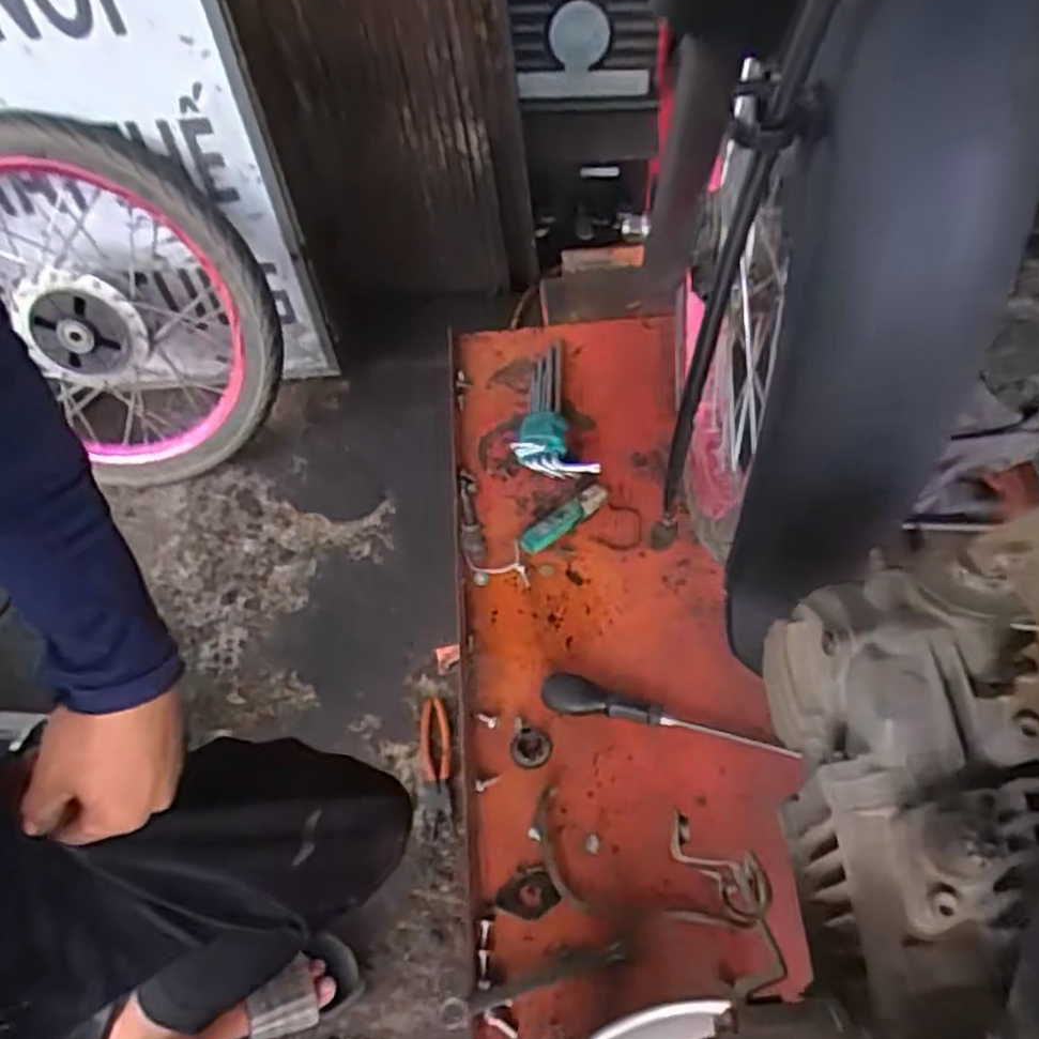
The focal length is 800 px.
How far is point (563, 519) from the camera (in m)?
0.79
